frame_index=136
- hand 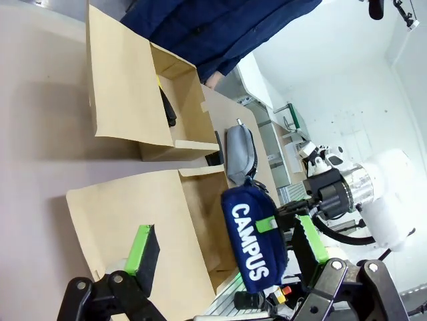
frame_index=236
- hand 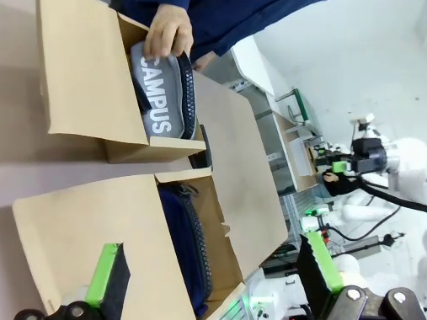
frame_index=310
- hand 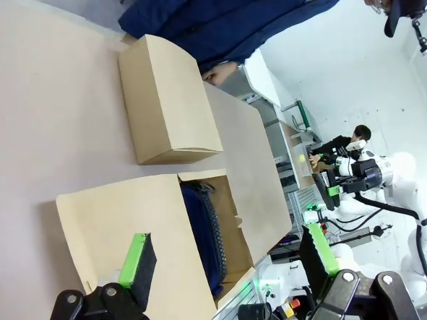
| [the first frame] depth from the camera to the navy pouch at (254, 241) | 42.6 centimeters |
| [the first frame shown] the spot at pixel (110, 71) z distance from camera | 30.7 centimeters |
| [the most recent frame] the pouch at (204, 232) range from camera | 45.1 centimeters |
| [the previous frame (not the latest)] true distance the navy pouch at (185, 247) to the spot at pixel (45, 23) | 35.9 centimeters |
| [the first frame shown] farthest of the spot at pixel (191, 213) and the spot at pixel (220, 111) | the spot at pixel (220, 111) |
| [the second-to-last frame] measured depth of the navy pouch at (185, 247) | 44.9 centimeters |
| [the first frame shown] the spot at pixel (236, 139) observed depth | 80.5 centimeters |
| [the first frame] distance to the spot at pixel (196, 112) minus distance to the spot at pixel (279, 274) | 19.6 centimeters |
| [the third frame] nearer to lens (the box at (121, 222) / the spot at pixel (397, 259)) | the box at (121, 222) |
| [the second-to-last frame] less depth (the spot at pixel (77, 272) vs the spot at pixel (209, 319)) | the spot at pixel (77, 272) |
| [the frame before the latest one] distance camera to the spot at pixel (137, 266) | 34.2 centimeters |
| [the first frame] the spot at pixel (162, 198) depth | 37.1 centimeters |
